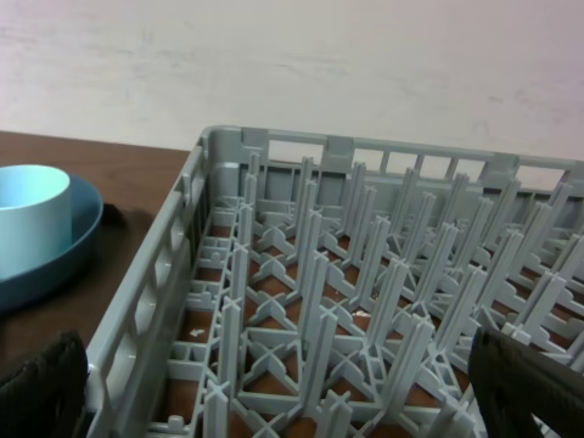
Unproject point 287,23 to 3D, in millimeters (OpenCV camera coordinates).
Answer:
(-6, -254, 511)

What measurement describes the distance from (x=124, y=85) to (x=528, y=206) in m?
0.553

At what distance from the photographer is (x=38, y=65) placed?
53.8 cm

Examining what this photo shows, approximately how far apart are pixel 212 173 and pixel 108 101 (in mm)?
261

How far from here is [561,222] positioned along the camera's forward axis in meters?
0.485

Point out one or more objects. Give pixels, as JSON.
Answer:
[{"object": "dishwasher rack", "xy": [370, 305]}]

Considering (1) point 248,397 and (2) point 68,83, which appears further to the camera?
(2) point 68,83

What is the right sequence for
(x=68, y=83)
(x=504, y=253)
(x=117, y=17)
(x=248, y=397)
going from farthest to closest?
1. (x=68, y=83)
2. (x=117, y=17)
3. (x=504, y=253)
4. (x=248, y=397)

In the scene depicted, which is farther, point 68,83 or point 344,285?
point 68,83

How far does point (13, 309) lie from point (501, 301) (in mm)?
415

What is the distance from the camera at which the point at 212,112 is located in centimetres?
57.0

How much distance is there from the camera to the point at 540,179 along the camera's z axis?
1.792 feet

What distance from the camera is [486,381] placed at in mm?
91

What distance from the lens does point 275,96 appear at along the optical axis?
1.831ft

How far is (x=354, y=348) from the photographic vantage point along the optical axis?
29.6 centimetres

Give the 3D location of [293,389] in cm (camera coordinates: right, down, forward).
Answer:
(0.1, 11.3, 26.1)

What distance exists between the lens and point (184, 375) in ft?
0.866

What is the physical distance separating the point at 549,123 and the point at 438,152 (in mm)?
246
